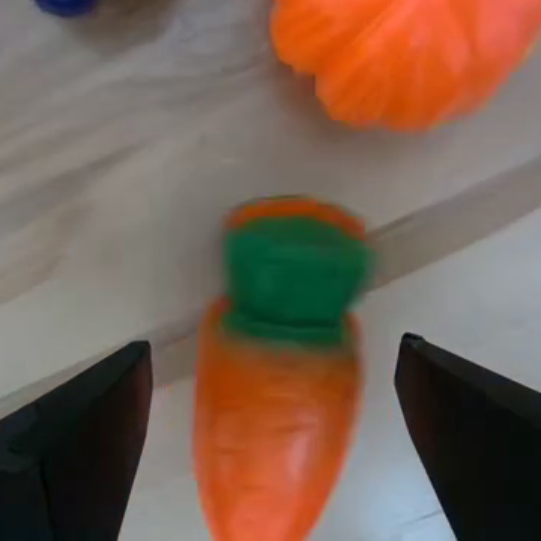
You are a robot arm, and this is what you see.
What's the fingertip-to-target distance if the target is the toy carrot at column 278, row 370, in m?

Around 0.005 m to the toy carrot at column 278, row 370.

